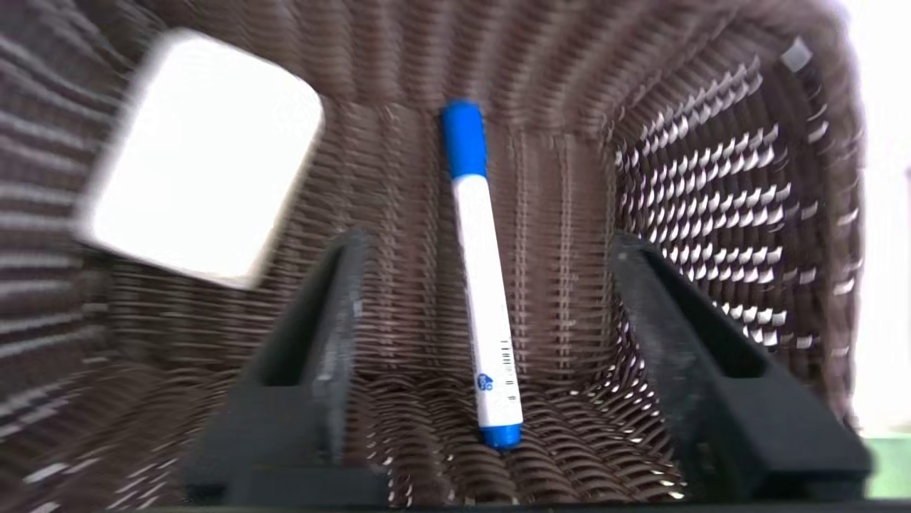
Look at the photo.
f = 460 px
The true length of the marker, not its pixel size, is 159 millimetres.
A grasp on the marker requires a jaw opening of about 16 millimetres.
